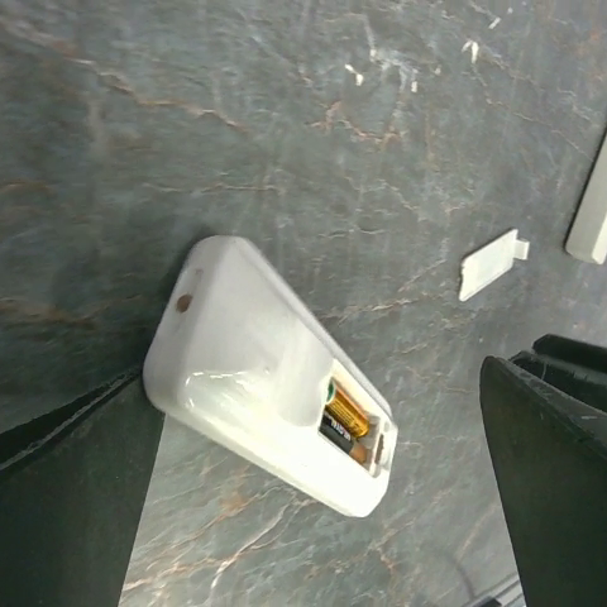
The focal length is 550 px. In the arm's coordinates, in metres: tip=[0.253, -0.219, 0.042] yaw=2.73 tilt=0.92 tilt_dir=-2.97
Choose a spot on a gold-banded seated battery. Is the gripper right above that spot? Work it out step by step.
Gold-banded seated battery: pixel (343, 407)
Spot straight below the gripper: (294, 361)
Offset right in the picture ≈ 0.025 m
Offset up in the picture ≈ -0.030 m
Picture right, in the arm's axes = (cos(yaw), sin(yaw)) = (cos(2.73), sin(2.73)) = (-0.916, 0.400)
Picture up, in the arm's axes = (-sin(yaw), cos(yaw)) = (-0.400, -0.916)
Move = offset right · picture right + offset up · picture up = 0.025 · (-0.916, 0.400) + (-0.030) · (-0.400, -0.916) = (-0.011, 0.037) m
New position = tip + move = (0.253, -0.219) + (-0.011, 0.037) = (0.242, -0.182) m
Length of the move = √((-0.011)² + 0.037²) = 0.039 m
Lined up (within 0.02 m)? 0.039 ≥ 0.02, so no
